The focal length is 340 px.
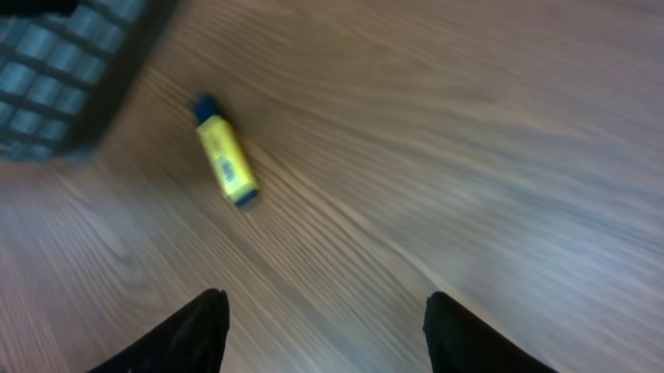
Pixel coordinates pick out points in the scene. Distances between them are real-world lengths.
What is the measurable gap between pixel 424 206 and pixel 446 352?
0.155m

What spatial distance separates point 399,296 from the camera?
22.1cm

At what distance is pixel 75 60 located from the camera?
31.0 cm

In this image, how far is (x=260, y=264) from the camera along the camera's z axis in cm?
26.6

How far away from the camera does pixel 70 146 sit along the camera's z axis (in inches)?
13.81

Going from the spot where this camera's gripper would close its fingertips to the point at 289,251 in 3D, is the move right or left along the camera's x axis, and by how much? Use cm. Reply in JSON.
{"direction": "left", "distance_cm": 3.0}

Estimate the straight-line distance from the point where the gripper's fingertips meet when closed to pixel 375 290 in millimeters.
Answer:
142

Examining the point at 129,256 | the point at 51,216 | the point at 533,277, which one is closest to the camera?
the point at 533,277

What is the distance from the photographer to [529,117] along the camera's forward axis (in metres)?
0.214

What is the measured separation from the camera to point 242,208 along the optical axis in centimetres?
28.5

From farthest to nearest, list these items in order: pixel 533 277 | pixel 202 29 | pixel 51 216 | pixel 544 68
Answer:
1. pixel 51 216
2. pixel 202 29
3. pixel 544 68
4. pixel 533 277

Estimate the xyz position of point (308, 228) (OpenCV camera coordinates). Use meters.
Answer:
(-0.016, 0.033, 0.257)

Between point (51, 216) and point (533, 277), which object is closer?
point (533, 277)

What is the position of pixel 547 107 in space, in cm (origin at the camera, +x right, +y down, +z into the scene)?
(13.8, -4.9, 21.1)

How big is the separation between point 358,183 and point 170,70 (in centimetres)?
25.1

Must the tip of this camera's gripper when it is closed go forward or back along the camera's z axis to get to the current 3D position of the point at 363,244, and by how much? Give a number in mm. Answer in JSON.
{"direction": "forward", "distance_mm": 143}

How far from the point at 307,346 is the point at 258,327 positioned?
1.67 inches

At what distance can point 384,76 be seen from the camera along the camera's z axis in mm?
260

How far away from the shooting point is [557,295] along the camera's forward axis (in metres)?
0.189

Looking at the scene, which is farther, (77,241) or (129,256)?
(77,241)

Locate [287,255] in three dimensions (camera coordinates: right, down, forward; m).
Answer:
(-0.032, 0.054, 0.259)

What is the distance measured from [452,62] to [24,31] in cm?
34.0

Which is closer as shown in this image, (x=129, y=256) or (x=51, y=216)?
(x=129, y=256)

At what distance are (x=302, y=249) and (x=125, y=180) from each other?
0.221 metres

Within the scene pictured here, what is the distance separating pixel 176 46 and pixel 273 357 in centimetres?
32.6

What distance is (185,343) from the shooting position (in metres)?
0.069

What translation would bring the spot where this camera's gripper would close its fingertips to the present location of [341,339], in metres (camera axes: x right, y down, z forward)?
(0.009, 0.071, 0.135)
